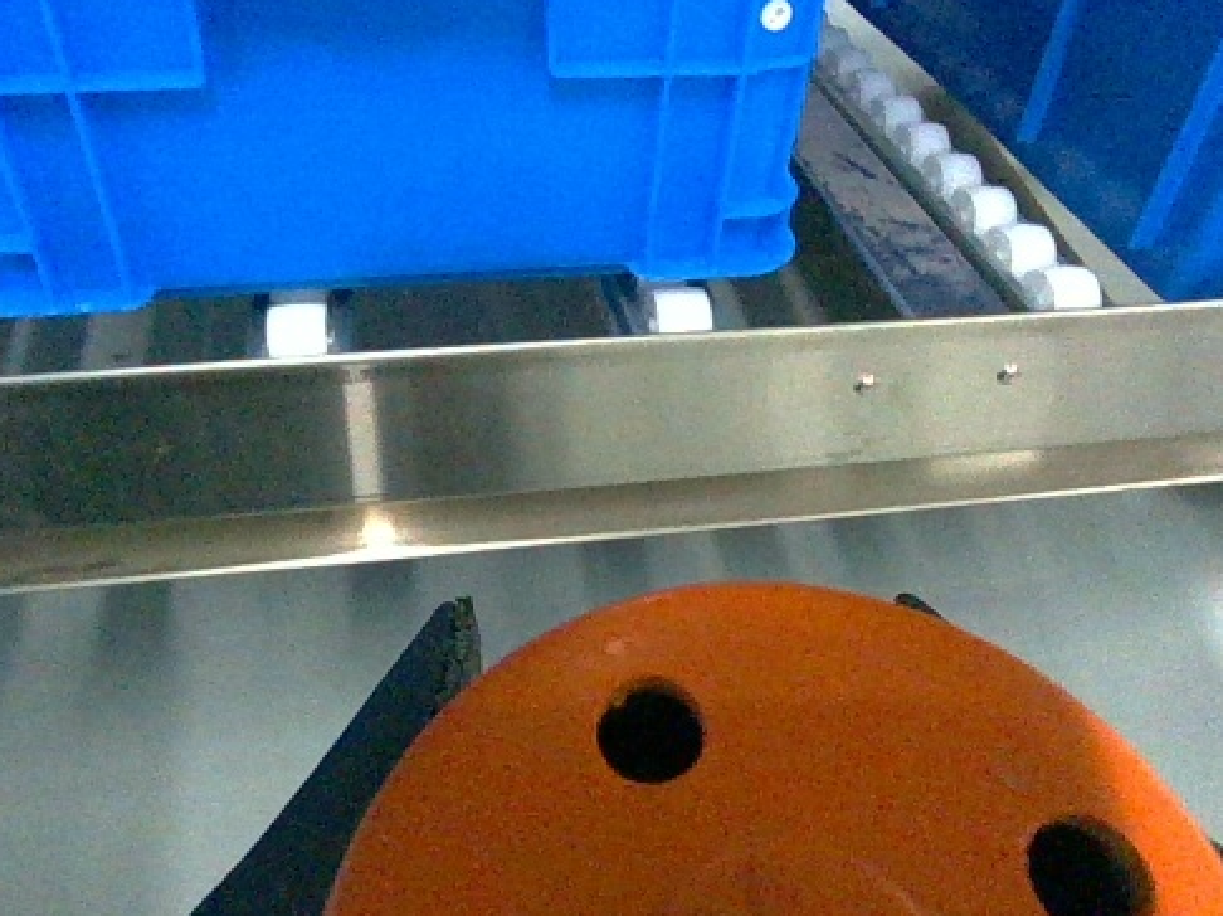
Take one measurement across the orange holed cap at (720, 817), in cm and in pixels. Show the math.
Real size ≈ 5.7 cm
Endpoints: (368, 817), (1189, 817)
Size in the image = 1189 - 368 = 821 px
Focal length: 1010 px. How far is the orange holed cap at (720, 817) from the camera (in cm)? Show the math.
Distance = focal length · real size / size in the image = 1010 · 5.7 / 821 = 7.0 cm
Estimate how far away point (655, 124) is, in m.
0.346
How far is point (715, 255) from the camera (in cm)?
38.2
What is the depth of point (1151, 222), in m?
0.412
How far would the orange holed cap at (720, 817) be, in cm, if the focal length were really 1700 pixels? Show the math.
Distance = focal length · real size / size in the image = 1700 · 5.7 / 821 = 11.8 cm
